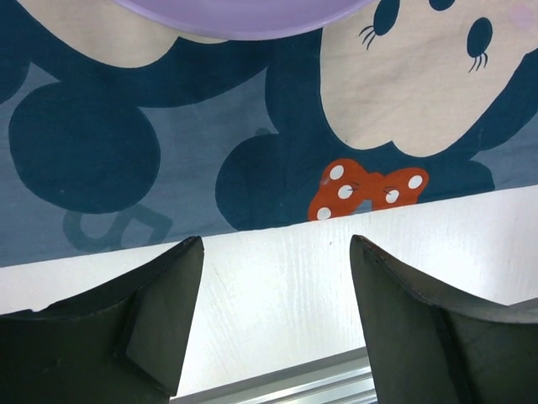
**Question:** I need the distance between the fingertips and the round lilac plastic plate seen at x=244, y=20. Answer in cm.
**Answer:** 9.6 centimeters.

